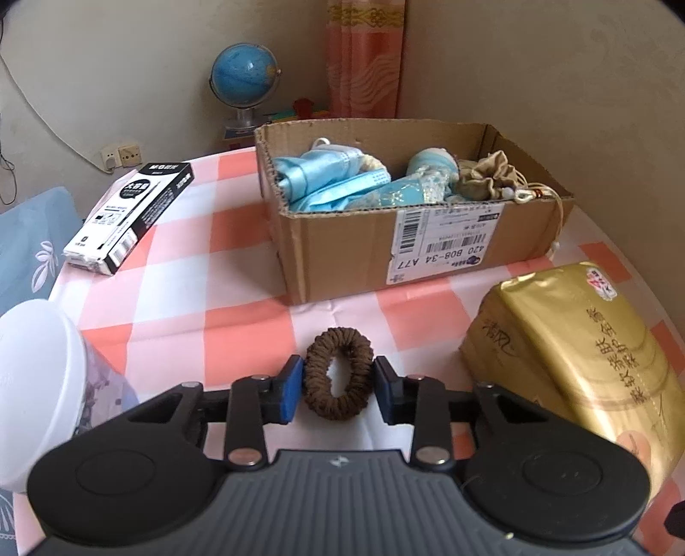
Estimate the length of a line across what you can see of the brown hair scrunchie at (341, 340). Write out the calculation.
Physical size ≈ 4.6 cm
Opposite edges: (337, 420), (339, 327)
Size in pixels = √((339 - 337)² + (420 - 327)²) = 93 px
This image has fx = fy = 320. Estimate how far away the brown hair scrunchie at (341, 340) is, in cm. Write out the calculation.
Distance = focal length · physical size / size in pixels = 320 · 4.6 / 93 = 15.8 cm
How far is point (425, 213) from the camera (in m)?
0.161
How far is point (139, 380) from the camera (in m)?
0.157
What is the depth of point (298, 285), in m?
0.177
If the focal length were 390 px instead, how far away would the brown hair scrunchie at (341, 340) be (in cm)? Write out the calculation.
Distance = focal length · physical size / size in pixels = 390 · 4.6 / 93 = 19.3 cm
